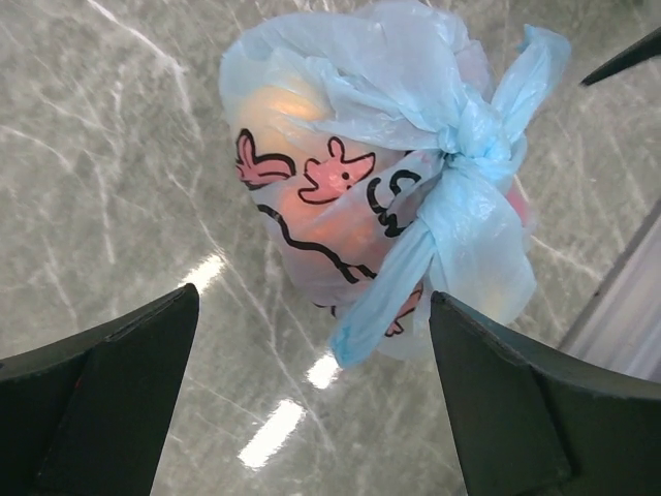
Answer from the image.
Question: I'd like the distance from the camera to pixel (353,103). Use millimetres.
Answer: That's 259 millimeters.

Question: What is the depth value of the knot near (469,171)? Use millimetres.
Answer: Roughly 235 millimeters.

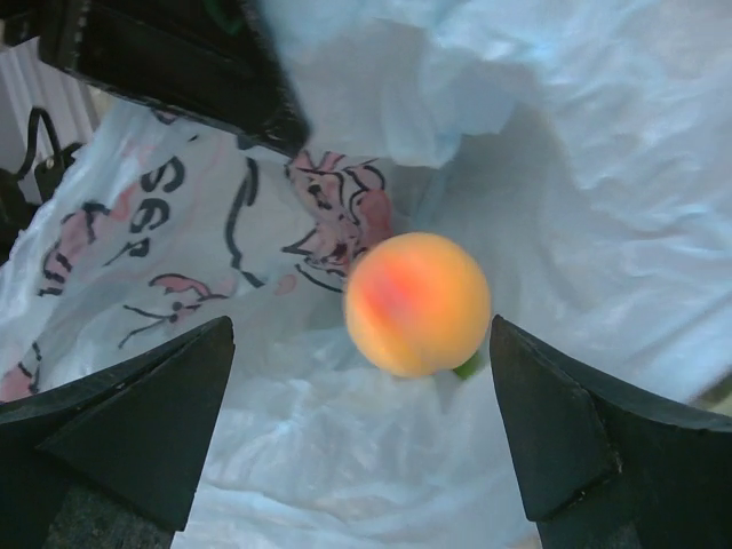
Question: I'd like the distance from the camera to pixel (213,287). Use millimetres.
Answer: That's 252 millimeters.

Question: What is the depth value of pixel (295,57)? Use millimetres.
Answer: Roughly 170 millimeters.

